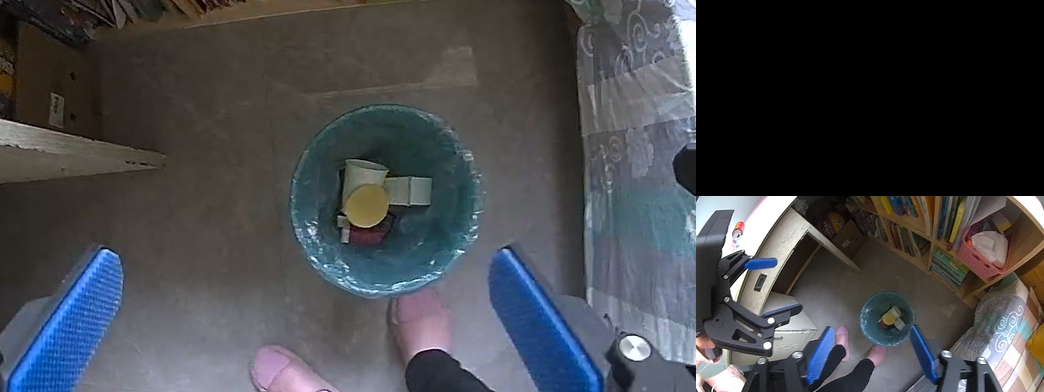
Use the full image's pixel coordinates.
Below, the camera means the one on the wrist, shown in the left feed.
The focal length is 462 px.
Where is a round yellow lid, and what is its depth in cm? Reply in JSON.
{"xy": [368, 206], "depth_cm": 75.7}
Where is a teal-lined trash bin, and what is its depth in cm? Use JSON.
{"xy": [313, 213], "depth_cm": 60.4}
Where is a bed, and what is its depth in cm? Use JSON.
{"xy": [655, 82], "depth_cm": 46.2}
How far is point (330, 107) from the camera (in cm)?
86.8
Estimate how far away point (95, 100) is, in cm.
86.9
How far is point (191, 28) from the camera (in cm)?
90.7
